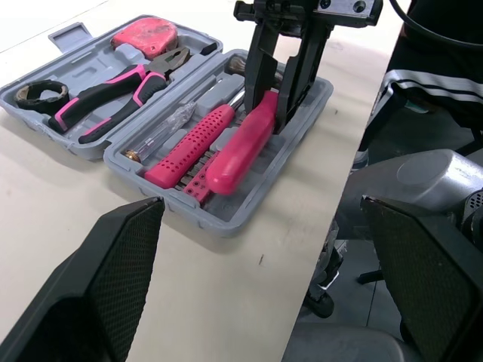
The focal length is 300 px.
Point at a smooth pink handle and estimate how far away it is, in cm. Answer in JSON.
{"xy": [227, 171], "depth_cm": 18.4}
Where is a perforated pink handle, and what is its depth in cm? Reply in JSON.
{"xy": [164, 175], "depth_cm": 20.7}
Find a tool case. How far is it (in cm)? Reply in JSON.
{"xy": [89, 62], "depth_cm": 29.5}
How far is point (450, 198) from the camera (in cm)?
31.6
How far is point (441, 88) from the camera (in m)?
0.86
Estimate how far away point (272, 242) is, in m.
0.19
